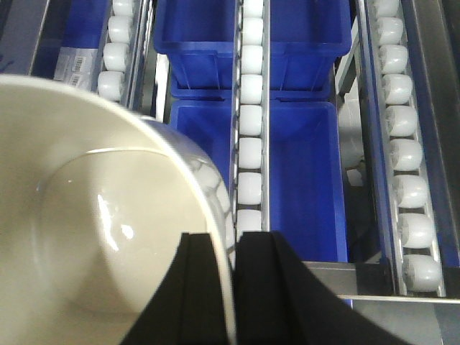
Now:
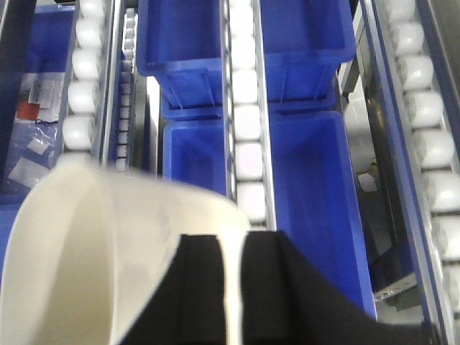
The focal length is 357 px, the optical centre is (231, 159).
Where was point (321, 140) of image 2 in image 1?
[315, 129]
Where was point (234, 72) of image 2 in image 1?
[244, 46]
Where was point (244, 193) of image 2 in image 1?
[245, 144]
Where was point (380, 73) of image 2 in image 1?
[366, 59]
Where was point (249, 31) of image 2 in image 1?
[259, 13]
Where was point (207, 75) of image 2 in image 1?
[216, 56]
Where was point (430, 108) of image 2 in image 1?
[402, 87]
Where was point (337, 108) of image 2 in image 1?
[331, 101]
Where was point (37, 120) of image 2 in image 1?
hidden
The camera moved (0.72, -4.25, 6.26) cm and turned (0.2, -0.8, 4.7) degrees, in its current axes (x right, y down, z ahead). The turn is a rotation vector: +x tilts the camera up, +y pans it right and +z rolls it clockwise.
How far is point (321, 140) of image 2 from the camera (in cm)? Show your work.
Match in image 1: (315, 129)
Lens distortion: small
Without the rotation = (315, 129) rotated by (-0.2, 0.8, -4.7) degrees = (318, 123)
Parallax in y = 123 - 140 = -17 px
Pixels from centre = 123 - 159 = -36 px
Depth = (focal length * move down - pixels from centre * move ahead) / parallax = (357 * (-4.25) - (-36) * 6.26) / (-17) = (-1517.25 - (-225.36)) / (-17) = -1291.89 / (-17) = 76.0 cm
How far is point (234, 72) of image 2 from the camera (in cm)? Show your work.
Match in image 1: (244, 46)
Lens distortion: small
Without the rotation = (244, 46) rotated by (-0.2, 0.8, -4.7) degrees = (240, 46)
Parallax in y = 46 - 72 = -26 px
Pixels from centre = 46 - 159 = -113 px
Depth = (focal length * move down - pixels from centre * move ahead) / parallax = (357 * (-4.25) - (-113) * 6.26) / (-26) = (-1517.25 - (-707.38)) / (-26) = -809.87 / (-26) = 31.1 cm
